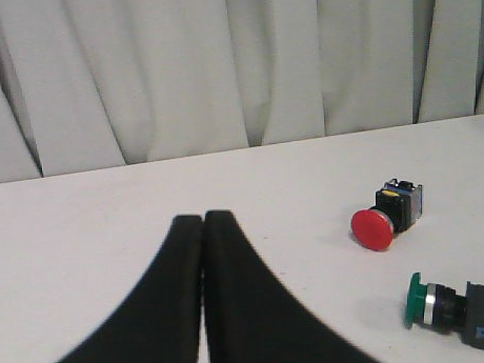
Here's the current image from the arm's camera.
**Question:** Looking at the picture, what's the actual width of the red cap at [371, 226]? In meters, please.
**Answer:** 0.033m

